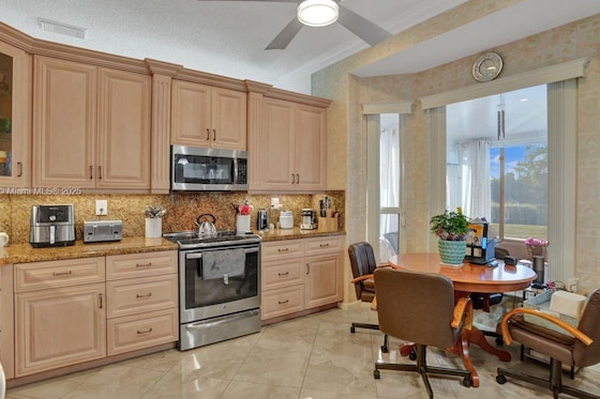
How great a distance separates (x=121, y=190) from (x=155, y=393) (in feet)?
5.58

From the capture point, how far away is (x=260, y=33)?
3.49 meters

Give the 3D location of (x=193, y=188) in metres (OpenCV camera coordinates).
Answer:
(-1.06, -0.11, 3.37)

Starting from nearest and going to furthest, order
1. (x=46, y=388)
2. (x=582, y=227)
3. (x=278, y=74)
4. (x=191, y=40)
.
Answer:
(x=46, y=388) → (x=582, y=227) → (x=191, y=40) → (x=278, y=74)

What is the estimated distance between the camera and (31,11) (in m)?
2.95

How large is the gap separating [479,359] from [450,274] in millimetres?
887

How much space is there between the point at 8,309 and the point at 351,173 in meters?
3.34

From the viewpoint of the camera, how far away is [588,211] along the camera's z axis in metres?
2.77

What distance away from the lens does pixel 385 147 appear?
14.1 feet

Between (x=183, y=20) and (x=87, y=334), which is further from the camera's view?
(x=183, y=20)

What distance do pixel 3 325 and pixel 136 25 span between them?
2.75 m

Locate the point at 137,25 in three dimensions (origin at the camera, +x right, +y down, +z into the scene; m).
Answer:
(-1.58, -1.70, 3.24)

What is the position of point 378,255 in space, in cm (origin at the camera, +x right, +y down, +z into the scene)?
(98, 69, 430)

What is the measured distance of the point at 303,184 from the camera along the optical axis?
4.20 m

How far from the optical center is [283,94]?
397 cm

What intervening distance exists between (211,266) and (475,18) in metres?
3.05

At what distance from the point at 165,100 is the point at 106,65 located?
544 millimetres

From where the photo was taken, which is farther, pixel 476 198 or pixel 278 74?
pixel 278 74

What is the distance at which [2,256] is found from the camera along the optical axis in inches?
90.1

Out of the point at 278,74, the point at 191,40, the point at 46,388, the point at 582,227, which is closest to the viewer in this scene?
the point at 46,388

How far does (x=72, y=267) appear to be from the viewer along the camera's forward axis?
2.50 metres

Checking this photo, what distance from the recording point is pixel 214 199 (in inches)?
151

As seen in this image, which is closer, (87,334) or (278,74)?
(87,334)
